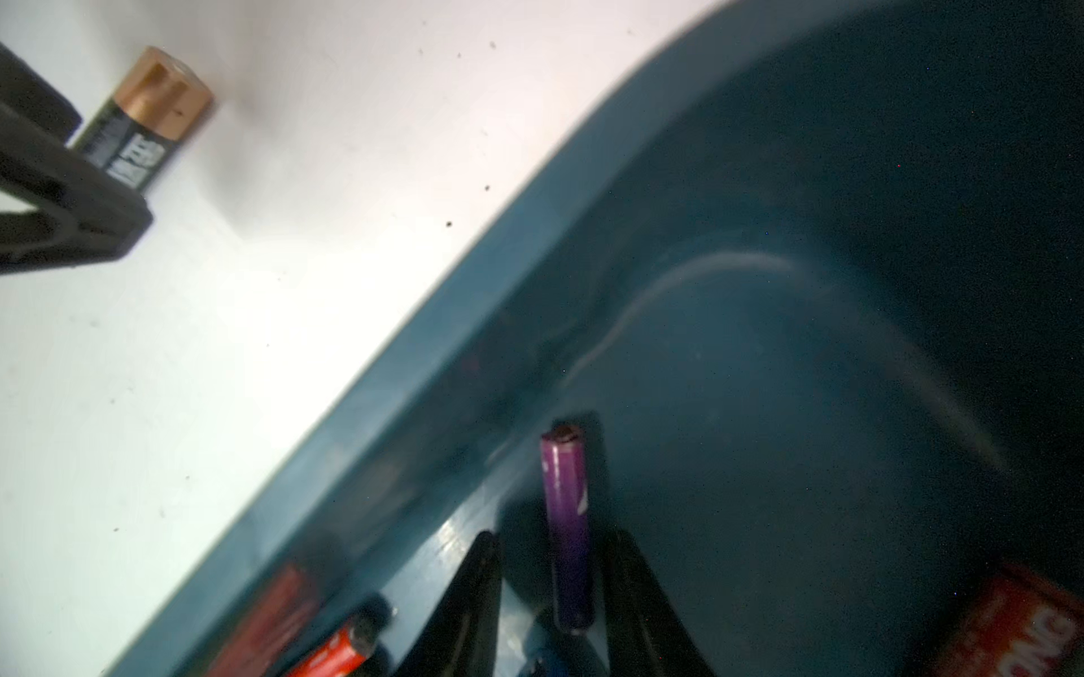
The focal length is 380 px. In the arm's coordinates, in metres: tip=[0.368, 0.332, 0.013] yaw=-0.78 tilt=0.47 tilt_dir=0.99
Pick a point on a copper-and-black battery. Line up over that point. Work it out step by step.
Copper-and-black battery: pixel (147, 124)
Where the gripper would land: (545, 553)
Gap right in the image ≈ -0.100 m
Gap up in the image ≈ 0.098 m
Image right, in the arm's axes = (cos(yaw), sin(yaw)) = (cos(-0.78), sin(-0.78)) = (0.711, -0.703)
Image up, in the arm's axes = (-sin(yaw), cos(yaw)) = (0.703, 0.711)
Move = gap right × image right + gap up × image up = -0.100 × (0.711, -0.703) + 0.098 × (0.703, 0.711) = (-0.002, 0.140) m
New position = tip + move = (0.368, 0.332) + (-0.002, 0.140) = (0.366, 0.472) m
Length of the move = √((-0.002)² + 0.140²) = 0.140 m
Lined up to begin with (within 0.02 m)? 0.140 ≥ 0.02, so no
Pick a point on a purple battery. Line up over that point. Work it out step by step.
Purple battery: pixel (566, 514)
Where the gripper would land: (545, 553)
Gap right in the image ≈ 0.005 m
Gap up in the image ≈ 0.012 m
Image right, in the arm's axes = (cos(yaw), sin(yaw)) = (cos(-0.78), sin(-0.78)) = (0.711, -0.703)
Image up, in the arm's axes = (-sin(yaw), cos(yaw)) = (0.703, 0.711)
Move = gap right × image right + gap up × image up = 0.005 × (0.711, -0.703) + 0.012 × (0.703, 0.711) = (0.012, 0.005) m
New position = tip + move = (0.368, 0.332) + (0.012, 0.005) = (0.380, 0.337) m
Length of the move = √(0.012² + 0.005²) = 0.013 m
Lined up to begin with (within 0.02 m)? 0.013 < 0.02, so yes
